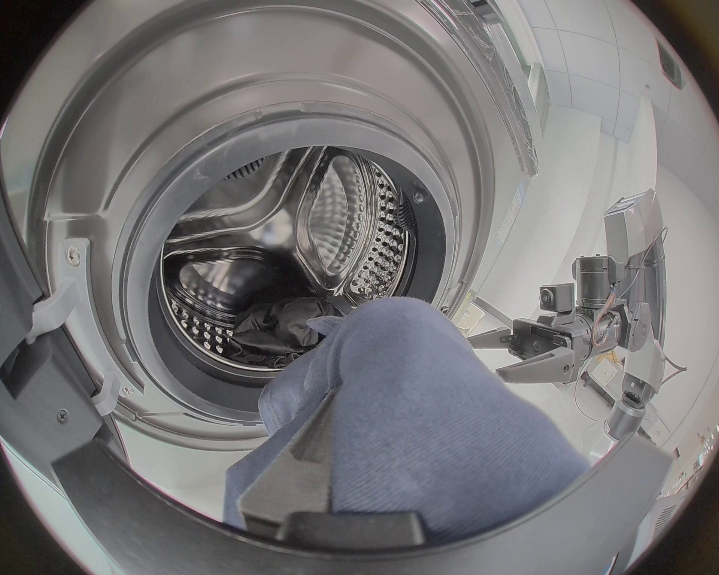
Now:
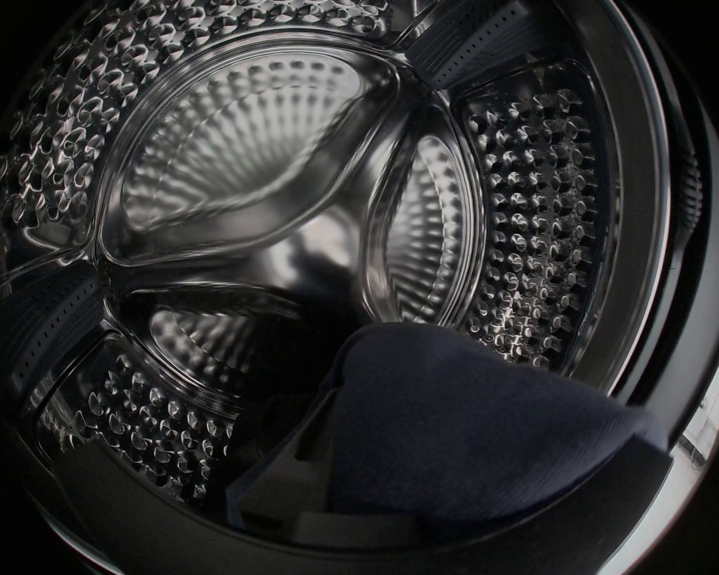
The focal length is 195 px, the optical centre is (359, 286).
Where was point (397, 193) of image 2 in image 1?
[314, 194]
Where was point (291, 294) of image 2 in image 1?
[264, 245]
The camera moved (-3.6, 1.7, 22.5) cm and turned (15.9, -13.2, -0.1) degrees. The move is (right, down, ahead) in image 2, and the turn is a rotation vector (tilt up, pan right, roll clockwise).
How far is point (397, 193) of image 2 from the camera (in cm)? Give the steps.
Same point in image 1: (314, 194)
Lens distortion: too large to triangulate
Estimated depth ≈ 18.2 cm
